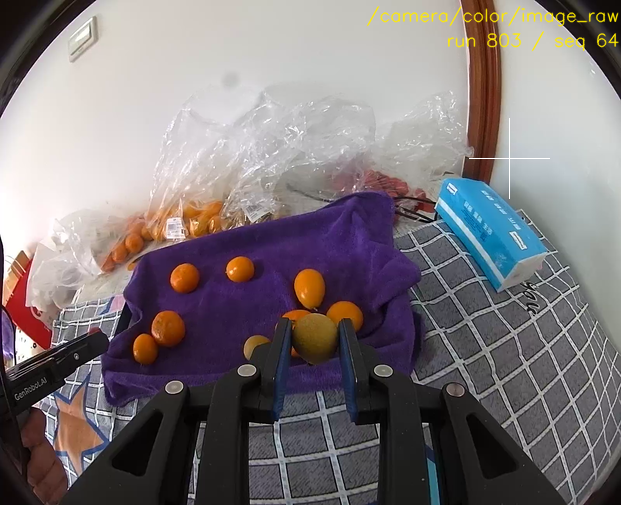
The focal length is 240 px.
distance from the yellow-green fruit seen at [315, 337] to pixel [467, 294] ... 20.0cm
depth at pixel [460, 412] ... 5.0cm
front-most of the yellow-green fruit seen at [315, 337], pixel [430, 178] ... The yellow-green fruit seen at [315, 337]
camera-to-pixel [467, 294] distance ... 21.9cm
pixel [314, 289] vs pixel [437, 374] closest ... Pixel [437, 374]
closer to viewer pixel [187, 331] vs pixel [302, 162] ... Pixel [187, 331]
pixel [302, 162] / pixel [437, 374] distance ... 29.1cm
